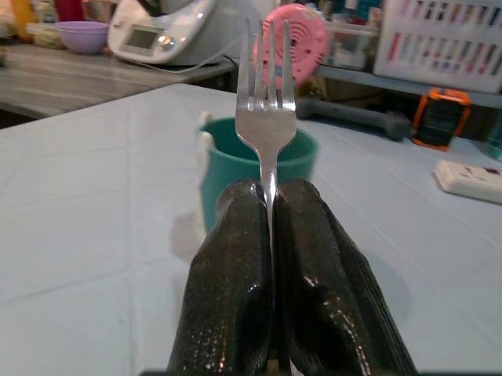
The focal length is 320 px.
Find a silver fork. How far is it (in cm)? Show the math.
Location: (265, 121)
Edges: (238, 135), (294, 135)
Span in pixels = 294 - 238 = 56 px
Actual span: about 2.2 cm
Depth = focal length * actual span / span in pixels = 320 * 2.2 / 56 = 12.6 cm
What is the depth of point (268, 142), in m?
0.118
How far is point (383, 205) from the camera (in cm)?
33.0
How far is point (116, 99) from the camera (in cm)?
56.6
